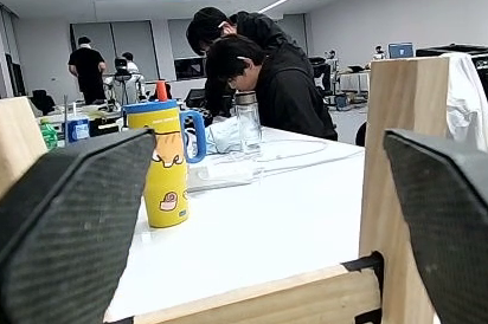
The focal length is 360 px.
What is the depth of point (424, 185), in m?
0.077
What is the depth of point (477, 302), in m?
0.060
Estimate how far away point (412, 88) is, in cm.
15.1
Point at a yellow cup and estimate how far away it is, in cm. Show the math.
Location: (166, 199)
Edges: (160, 102), (186, 218)
Size in pixels = √((186 - 160)² + (218 - 102)²) = 119 px
Physical size ≈ 20.3 cm
Distance = focal length · physical size / size in pixels = 360 · 20.3 / 119 = 61.4 cm
